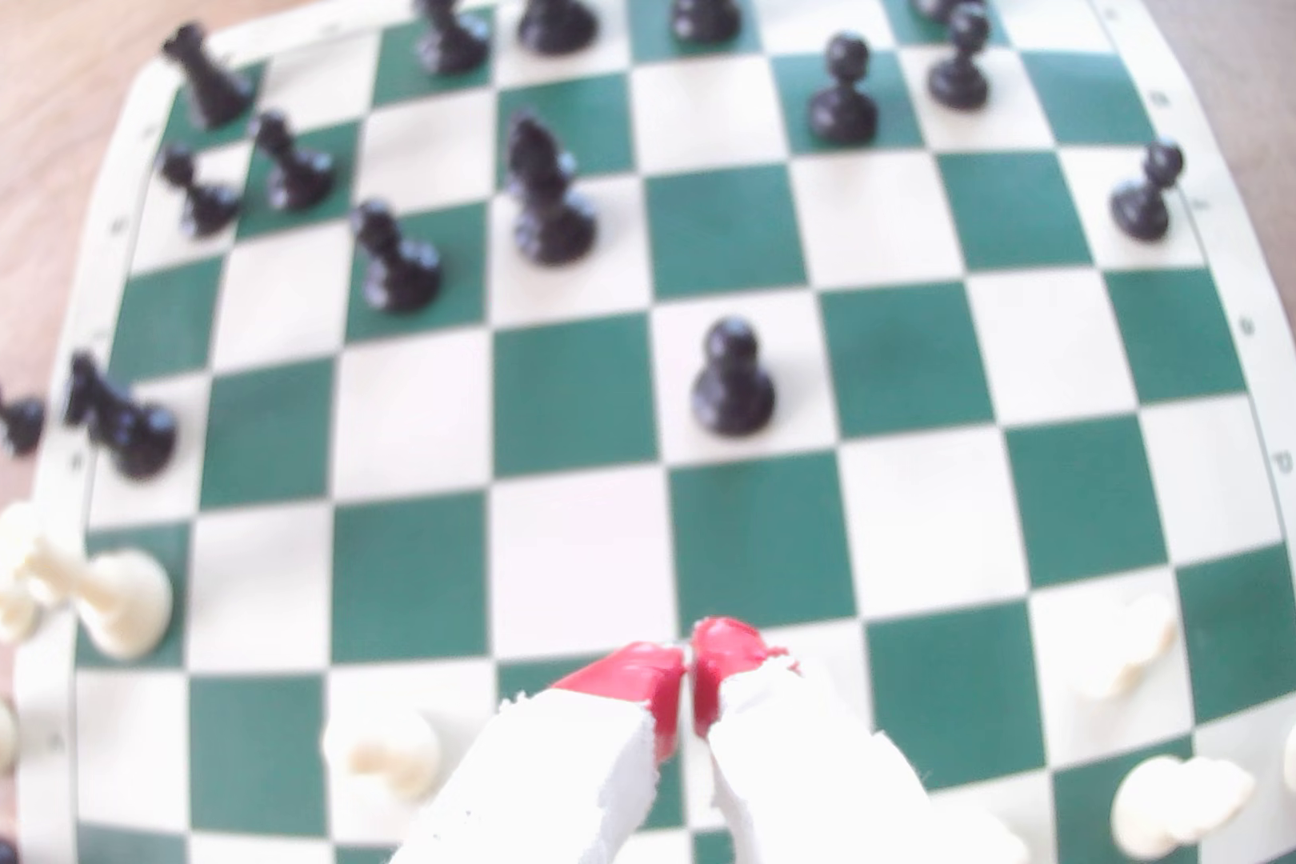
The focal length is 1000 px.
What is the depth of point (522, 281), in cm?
23.3
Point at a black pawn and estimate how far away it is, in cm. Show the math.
Position in the image: (735, 391)
Opposite edges: (698, 376), (769, 376)
Size in the image = 769 - 698 = 71 px
Physical size: about 1.5 cm
Distance from the camera = focal length * physical size / size in the image = 1000 * 1.5 / 71 = 21.1 cm
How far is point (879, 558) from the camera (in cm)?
19.5
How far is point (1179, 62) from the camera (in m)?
0.235
